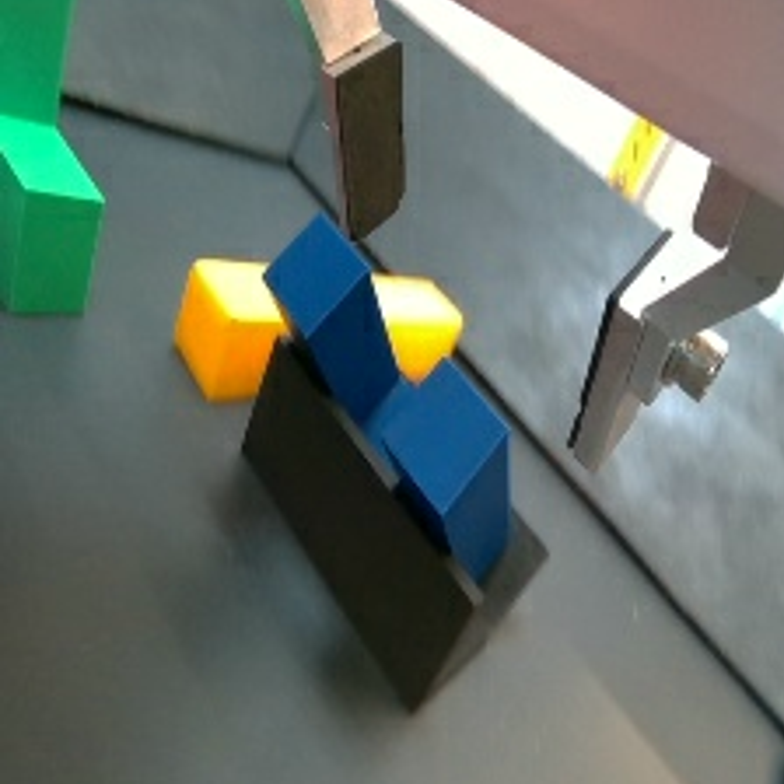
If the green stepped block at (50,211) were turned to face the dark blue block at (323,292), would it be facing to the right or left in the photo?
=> right
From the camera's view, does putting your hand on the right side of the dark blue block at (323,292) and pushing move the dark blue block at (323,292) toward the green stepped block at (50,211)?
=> yes
